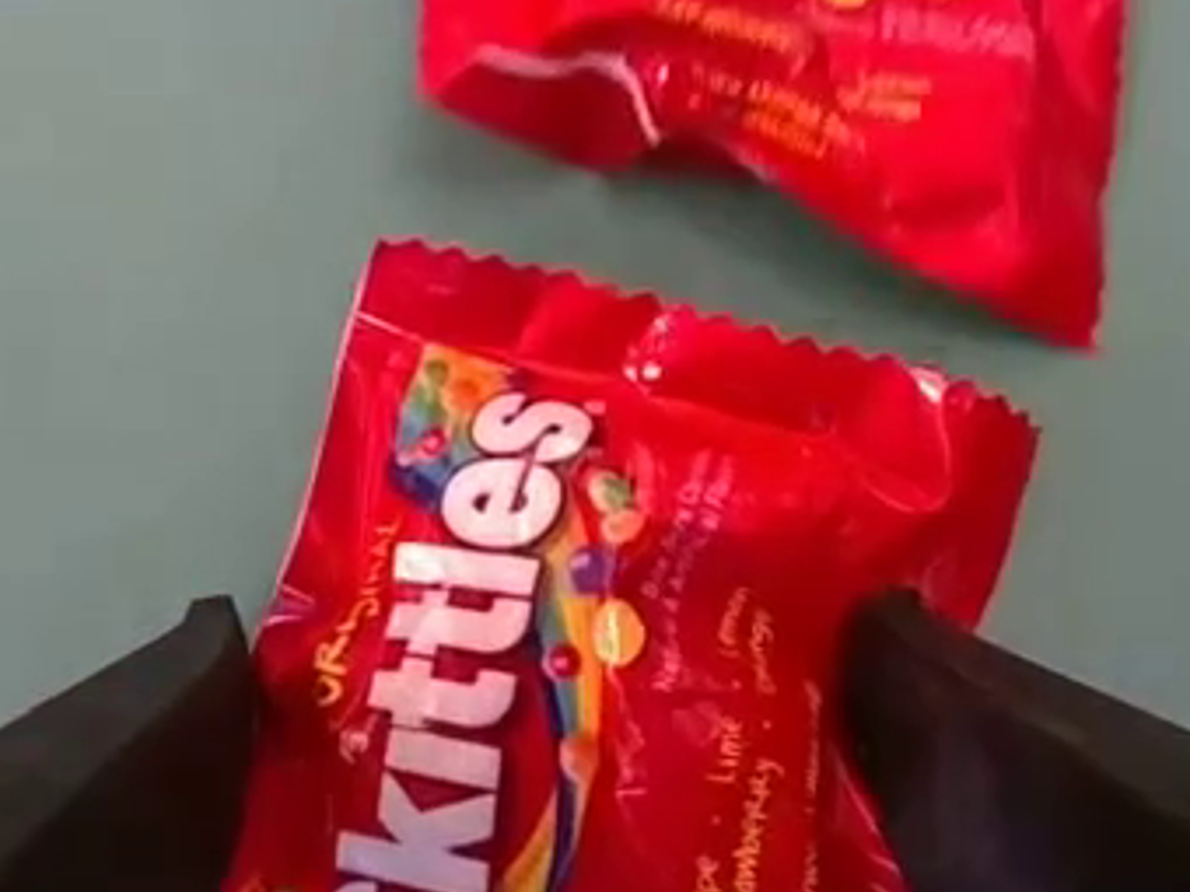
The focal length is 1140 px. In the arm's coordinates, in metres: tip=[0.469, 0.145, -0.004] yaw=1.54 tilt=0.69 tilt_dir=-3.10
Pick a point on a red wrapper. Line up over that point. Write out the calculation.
Red wrapper: pixel (565, 879)
Going straight down, the gripper lands at: (559, 654)
Offset right in the picture ≈ 0.000 m
Offset up in the picture ≈ -0.021 m
Picture right, in the arm's axes = (cos(yaw), sin(yaw)) = (cos(1.54), sin(1.54)) = (0.031, 1.000)
Picture up, in the arm's axes = (-sin(yaw), cos(yaw)) = (-1.000, 0.031)
Move = offset right × picture right + offset up × picture up = 0.000 × (0.031, 1.000) + (-0.021) × (-1.000, 0.031) = (0.021, -0.001) m
Target = tip + move = (0.469, 0.145) + (0.021, -0.001) = (0.490, 0.144) m
Length of the move = √(0.021² + (-0.001)²) = 0.021 m
Already lined up (within 0.02 m)? 0.021 ≥ 0.02, so no
